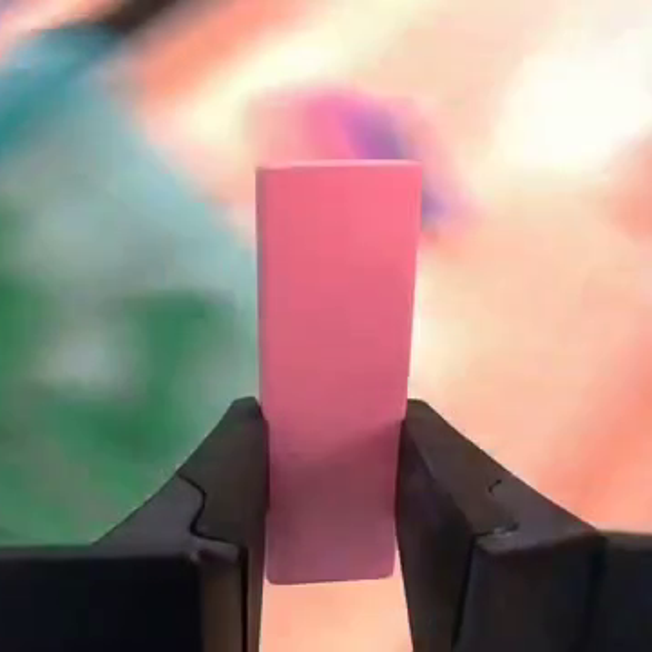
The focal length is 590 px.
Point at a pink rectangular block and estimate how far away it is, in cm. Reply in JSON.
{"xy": [341, 205], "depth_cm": 8.5}
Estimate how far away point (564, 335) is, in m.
0.332
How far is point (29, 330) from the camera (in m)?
0.258
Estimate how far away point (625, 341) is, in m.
0.342
